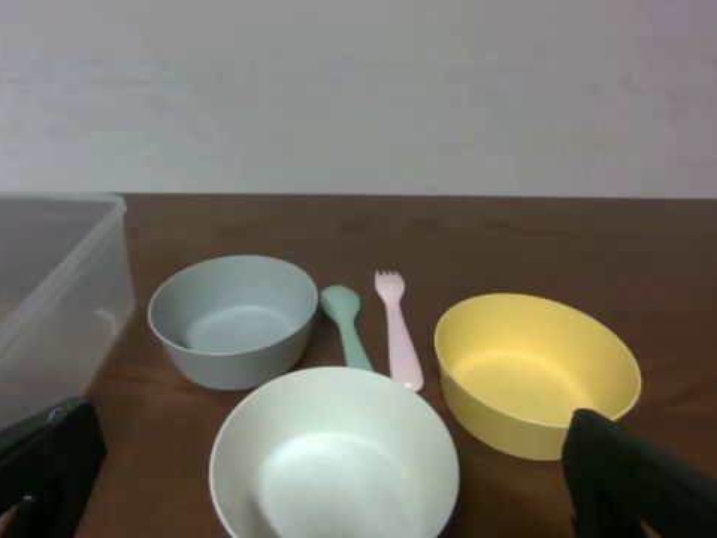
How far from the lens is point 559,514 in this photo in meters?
0.261

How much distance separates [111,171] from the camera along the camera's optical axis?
582 mm

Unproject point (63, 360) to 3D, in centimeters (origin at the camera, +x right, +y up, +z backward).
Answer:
(-18.4, -5.7, -28.9)

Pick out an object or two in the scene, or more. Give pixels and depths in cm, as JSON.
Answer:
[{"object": "white bowl", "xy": [333, 455], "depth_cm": 28.6}]

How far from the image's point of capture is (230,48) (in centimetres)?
50.5

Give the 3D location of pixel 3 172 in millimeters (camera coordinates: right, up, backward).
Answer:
(-455, 124, -587)

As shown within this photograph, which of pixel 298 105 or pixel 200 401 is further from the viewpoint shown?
pixel 298 105

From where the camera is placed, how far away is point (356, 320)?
0.398m

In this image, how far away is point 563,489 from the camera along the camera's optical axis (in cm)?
27.4

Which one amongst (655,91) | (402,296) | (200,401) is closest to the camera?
(200,401)

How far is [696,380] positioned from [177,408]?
1.170ft

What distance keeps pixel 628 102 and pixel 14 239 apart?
1.955 ft

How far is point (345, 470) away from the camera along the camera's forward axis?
0.278m

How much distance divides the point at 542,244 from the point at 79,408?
0.491 metres

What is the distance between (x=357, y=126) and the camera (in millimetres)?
543

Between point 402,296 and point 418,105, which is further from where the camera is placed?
point 418,105

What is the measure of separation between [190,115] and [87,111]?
4.90 inches

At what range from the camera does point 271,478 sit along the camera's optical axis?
27.0 cm
